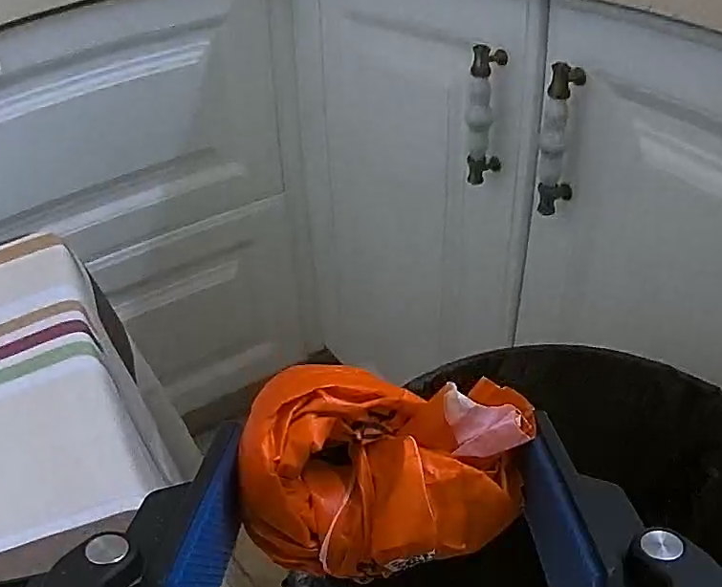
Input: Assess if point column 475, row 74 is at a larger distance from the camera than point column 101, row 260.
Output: no
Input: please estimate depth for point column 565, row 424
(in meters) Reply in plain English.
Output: Point column 565, row 424 lies at roughly 0.34 m from the camera.
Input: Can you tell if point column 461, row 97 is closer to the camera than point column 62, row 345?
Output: no
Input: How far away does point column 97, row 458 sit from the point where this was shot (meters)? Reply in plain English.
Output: Relative to the camera, point column 97, row 458 sits at a depth of 0.20 m.
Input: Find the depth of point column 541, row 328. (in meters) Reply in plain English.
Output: The z-distance from the camera to point column 541, row 328 is 0.51 m.
